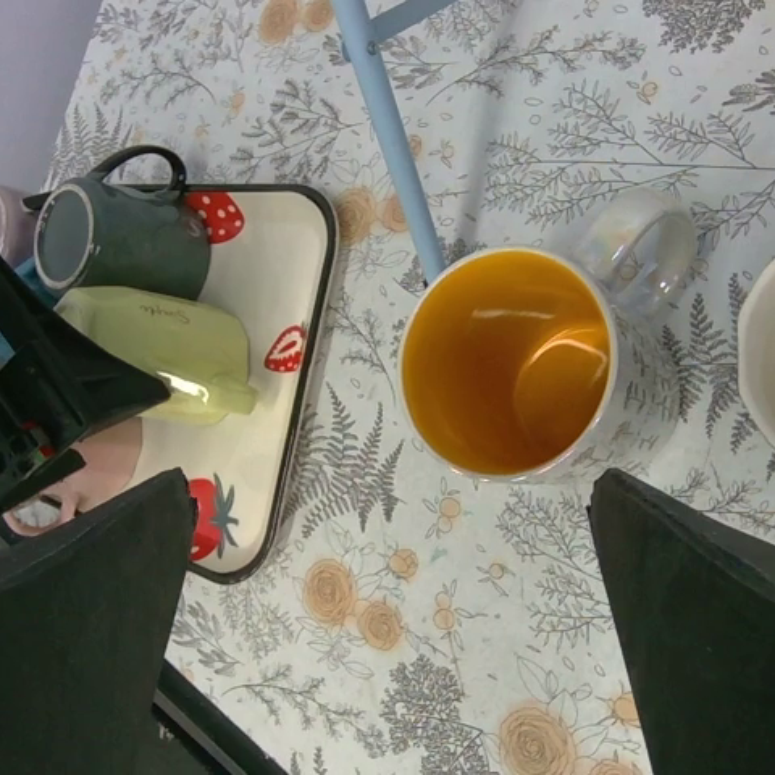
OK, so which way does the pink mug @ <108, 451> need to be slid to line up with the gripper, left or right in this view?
right
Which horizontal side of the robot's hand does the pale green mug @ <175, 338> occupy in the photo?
left
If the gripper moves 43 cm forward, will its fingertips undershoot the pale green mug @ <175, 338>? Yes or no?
no
